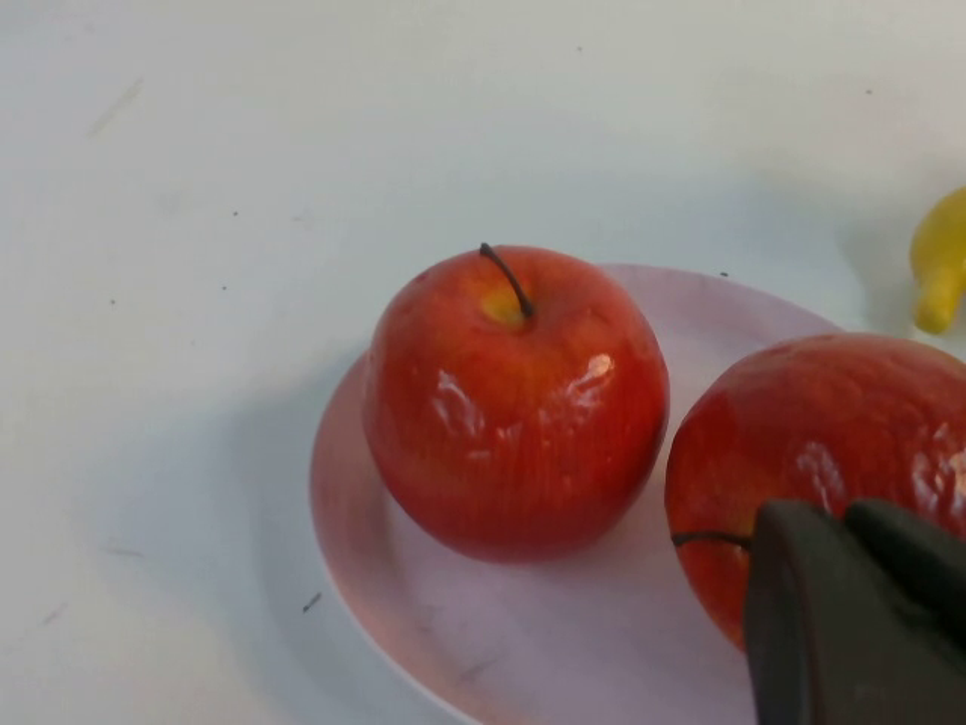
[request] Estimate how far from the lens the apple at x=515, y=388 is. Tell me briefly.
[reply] Maybe 207 millimetres.
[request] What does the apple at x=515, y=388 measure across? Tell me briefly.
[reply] About 76 millimetres.
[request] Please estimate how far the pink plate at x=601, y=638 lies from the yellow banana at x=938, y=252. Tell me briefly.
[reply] Somewhere around 196 millimetres.
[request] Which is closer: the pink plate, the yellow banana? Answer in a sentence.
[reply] It's the pink plate.
